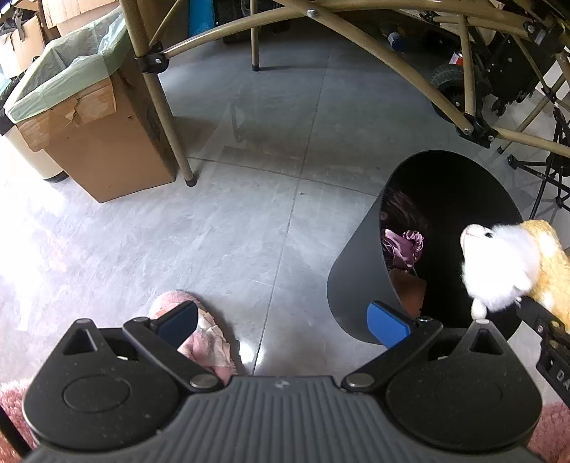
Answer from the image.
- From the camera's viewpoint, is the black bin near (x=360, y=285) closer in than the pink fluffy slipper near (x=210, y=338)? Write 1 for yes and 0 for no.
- 1
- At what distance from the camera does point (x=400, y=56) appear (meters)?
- 0.756 meters
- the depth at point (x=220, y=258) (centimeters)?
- 48.2 centimeters
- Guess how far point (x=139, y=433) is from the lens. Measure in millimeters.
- 37 millimeters
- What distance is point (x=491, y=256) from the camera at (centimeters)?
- 12.7 centimeters
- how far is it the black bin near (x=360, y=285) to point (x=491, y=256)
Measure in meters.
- 0.151 meters
